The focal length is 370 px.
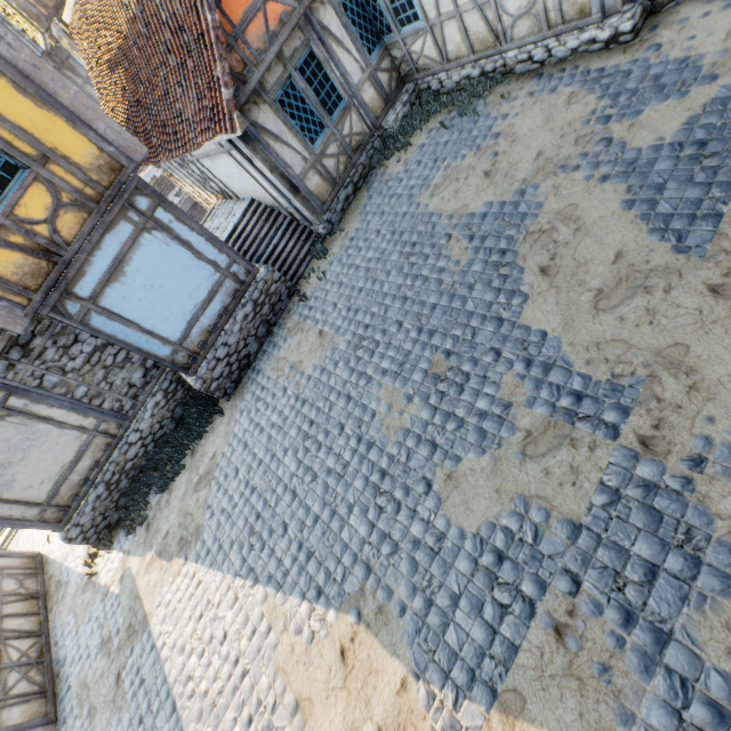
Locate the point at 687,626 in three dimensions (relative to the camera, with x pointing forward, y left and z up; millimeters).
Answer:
(3322, -2923, -2372)

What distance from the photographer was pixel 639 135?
565 cm

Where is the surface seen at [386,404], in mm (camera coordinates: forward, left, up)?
(6281, -363, -677)

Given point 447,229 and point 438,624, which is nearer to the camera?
point 438,624

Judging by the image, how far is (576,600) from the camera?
3.83 m

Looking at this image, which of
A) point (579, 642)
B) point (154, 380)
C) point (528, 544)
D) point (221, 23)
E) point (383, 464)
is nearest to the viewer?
point (579, 642)

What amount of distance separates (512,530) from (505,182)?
6.00m

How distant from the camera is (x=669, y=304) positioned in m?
4.46

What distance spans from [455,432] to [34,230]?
25.1 ft

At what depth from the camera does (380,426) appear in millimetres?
6164

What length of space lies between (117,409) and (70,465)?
1.61 metres

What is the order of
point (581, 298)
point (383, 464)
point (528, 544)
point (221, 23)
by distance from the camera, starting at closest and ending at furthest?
point (528, 544) → point (581, 298) → point (383, 464) → point (221, 23)

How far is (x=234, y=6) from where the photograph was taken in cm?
642

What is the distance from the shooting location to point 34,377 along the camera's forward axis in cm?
787

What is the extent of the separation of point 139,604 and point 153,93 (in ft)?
37.5

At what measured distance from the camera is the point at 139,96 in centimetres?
922

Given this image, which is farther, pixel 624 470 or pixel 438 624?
pixel 438 624

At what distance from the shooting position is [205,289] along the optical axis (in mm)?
8180

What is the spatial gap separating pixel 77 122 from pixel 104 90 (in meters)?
6.72

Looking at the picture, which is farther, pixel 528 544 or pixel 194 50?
pixel 194 50

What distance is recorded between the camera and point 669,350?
427cm

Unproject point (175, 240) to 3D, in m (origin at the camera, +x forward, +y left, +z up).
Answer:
(7.51, 3.91, 2.57)

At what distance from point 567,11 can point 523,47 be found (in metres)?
0.95
